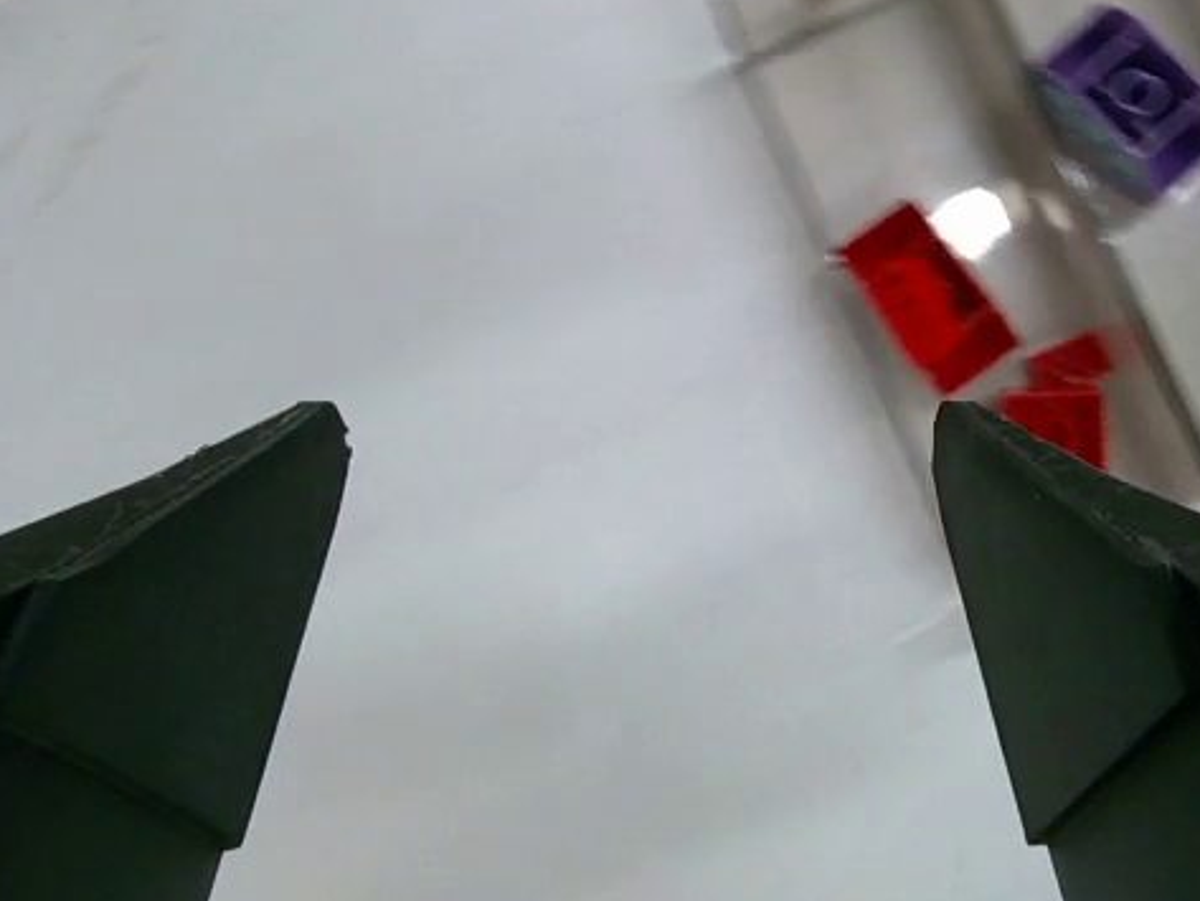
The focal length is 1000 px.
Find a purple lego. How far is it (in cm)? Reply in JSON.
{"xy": [1137, 115], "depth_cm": 31.6}
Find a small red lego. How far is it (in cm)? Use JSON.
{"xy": [1076, 361], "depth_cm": 34.4}
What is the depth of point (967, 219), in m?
0.36
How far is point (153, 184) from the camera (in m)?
0.43
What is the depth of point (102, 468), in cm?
42.2
